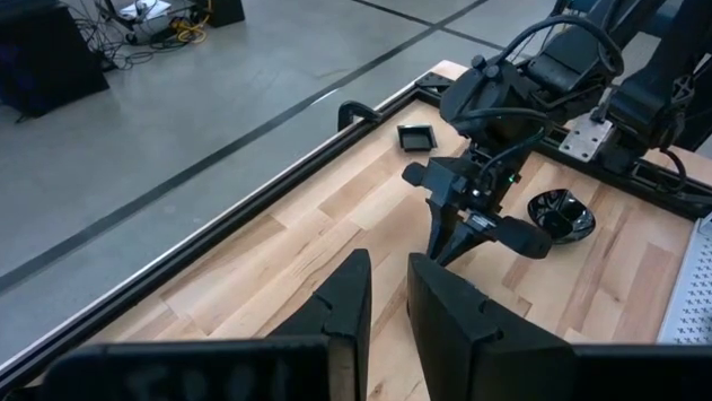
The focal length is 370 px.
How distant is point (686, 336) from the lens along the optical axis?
409mm

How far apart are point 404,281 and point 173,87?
245.0 cm

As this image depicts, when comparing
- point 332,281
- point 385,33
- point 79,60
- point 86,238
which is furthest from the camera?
point 385,33

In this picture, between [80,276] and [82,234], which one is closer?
[80,276]

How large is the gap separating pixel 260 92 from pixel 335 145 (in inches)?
76.19

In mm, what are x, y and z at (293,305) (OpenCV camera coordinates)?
(-74, 125, 436)

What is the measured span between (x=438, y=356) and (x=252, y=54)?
9.689 ft

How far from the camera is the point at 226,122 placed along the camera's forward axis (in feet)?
7.020

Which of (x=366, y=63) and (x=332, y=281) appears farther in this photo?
(x=366, y=63)

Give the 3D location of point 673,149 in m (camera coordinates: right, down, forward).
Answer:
(0.556, -0.089, 0.628)

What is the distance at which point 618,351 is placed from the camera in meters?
0.036

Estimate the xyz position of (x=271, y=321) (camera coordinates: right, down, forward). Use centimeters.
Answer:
(-9.8, 14.0, 42.2)

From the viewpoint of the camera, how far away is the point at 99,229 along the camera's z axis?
1.594m

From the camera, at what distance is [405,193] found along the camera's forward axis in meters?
0.560

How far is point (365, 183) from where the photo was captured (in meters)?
0.572

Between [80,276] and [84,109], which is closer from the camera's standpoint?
[80,276]

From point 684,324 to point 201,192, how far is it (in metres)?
1.757

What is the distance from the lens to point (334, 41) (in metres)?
2.855

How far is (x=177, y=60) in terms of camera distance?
2.629 meters

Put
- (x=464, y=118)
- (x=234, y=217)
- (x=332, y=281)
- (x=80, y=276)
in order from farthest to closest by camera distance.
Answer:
(x=80, y=276), (x=234, y=217), (x=464, y=118), (x=332, y=281)

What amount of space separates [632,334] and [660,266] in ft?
0.411

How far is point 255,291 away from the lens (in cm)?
44.7

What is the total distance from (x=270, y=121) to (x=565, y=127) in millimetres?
1762
